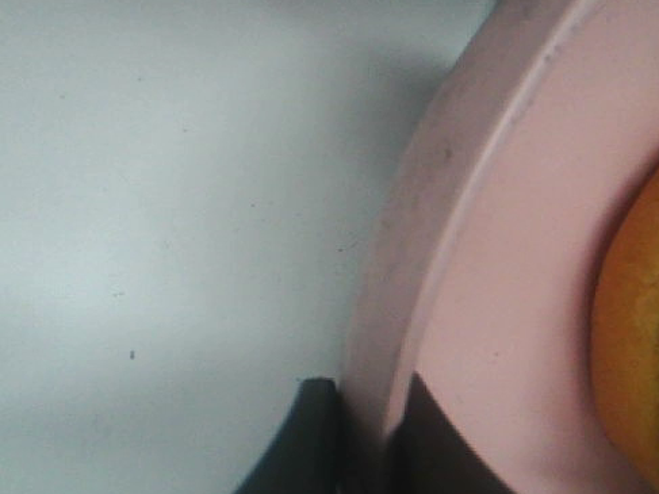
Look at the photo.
Give me the range from the camera to the spot at (264, 203).
=> 21.7 centimetres
Give an estimate of the distance between the spot at (264, 203) and the spot at (334, 130).
=> 3.7 centimetres
How far does the spot at (433, 272) sit from the spot at (251, 200)?
=> 13.4 centimetres
Distance of the spot at (448, 348) from the lens?
=> 12.7 centimetres
What's the camera's distance to the spot at (263, 414)?
=> 23.0 centimetres
farther from camera: the spot at (251, 200) or the spot at (58, 83)?
=> the spot at (251, 200)
What's the camera's distance to the spot at (334, 130)?
=> 23.0 centimetres
In three-dimensional space, how far apart are the spot at (58, 83) and the spot at (448, 348)?
=> 11.8 centimetres
